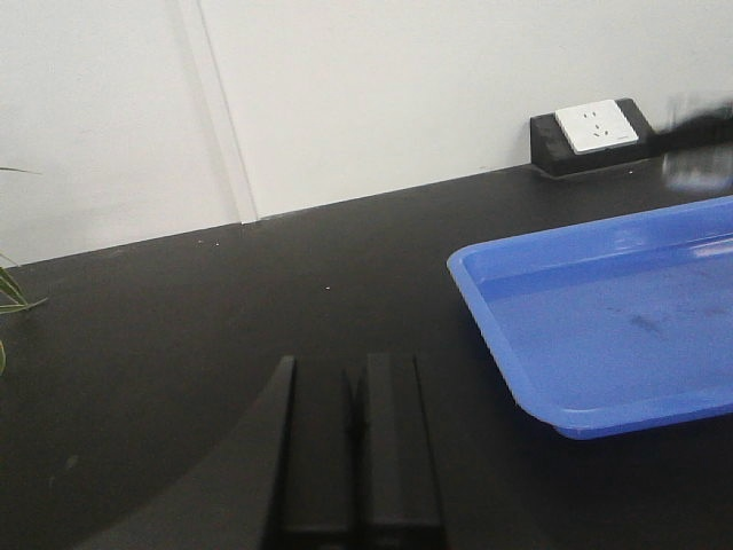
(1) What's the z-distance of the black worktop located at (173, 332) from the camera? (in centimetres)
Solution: 55.3
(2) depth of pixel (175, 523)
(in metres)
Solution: 0.065
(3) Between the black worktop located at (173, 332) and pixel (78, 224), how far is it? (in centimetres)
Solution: 38.8
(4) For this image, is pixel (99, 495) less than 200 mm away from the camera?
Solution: no
